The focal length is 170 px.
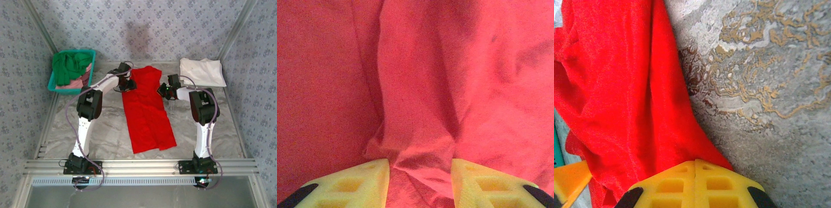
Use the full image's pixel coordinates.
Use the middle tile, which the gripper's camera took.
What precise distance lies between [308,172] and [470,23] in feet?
0.375

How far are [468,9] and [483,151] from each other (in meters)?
0.093

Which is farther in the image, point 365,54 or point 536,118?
point 536,118

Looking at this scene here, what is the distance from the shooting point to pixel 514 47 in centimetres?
11.8

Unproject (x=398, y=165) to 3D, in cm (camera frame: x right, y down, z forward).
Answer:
(-1.0, 3.3, 9.2)

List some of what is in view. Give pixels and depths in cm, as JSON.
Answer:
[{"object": "raised wrinkle", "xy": [415, 130], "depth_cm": 9.4}]

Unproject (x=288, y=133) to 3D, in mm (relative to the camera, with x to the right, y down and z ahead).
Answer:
(-58, 13, 75)

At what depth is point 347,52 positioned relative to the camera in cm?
7.9

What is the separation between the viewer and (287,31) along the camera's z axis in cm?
7.0

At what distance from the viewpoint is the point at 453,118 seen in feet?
0.340

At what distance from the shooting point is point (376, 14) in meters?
0.081

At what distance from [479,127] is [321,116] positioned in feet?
0.308

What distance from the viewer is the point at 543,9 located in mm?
125

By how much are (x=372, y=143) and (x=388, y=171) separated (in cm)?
1.8

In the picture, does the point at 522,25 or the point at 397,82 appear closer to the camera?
the point at 397,82

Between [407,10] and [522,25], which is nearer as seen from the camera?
[407,10]

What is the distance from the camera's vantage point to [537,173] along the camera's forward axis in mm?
153

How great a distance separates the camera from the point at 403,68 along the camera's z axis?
92mm
